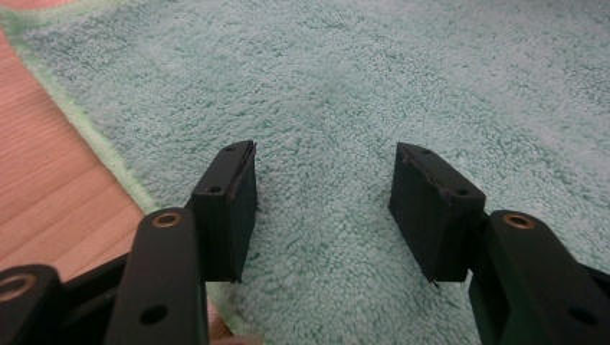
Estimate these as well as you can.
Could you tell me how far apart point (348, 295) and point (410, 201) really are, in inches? Roughly 1.2in.
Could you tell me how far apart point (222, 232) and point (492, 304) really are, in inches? Roughly 2.3in.
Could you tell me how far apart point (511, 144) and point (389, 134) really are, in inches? Roughly 1.9in.
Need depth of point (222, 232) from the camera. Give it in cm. Roughly 7.4cm.
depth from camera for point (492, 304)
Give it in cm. Roughly 6.1cm.
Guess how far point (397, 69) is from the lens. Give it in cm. Roughly 14.0cm.
